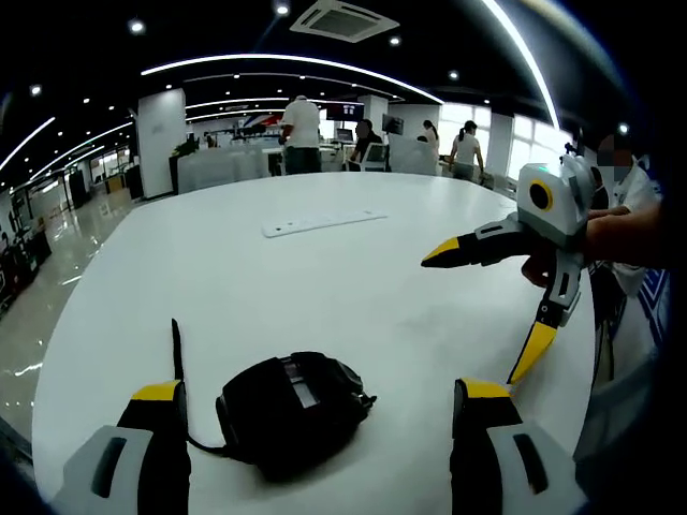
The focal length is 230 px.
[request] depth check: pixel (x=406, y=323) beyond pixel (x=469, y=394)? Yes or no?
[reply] yes
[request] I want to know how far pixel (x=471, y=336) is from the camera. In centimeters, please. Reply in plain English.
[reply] Roughly 22.4 cm.
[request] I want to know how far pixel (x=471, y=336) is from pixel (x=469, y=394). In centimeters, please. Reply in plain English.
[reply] The distance is about 18.7 cm.
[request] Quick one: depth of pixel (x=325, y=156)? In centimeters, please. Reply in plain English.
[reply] 338.1 cm, roughly.
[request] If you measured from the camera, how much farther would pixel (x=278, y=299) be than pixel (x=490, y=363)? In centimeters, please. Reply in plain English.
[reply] Around 8.0 cm deeper.
